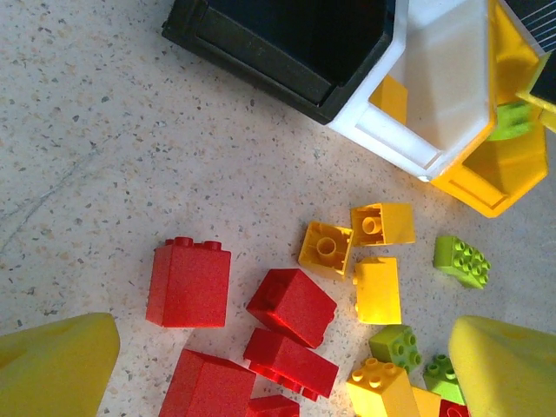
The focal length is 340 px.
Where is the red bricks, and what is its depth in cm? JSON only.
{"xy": [187, 282], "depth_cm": 16.2}
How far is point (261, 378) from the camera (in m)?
0.210
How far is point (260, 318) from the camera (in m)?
0.211
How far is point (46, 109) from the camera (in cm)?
16.7
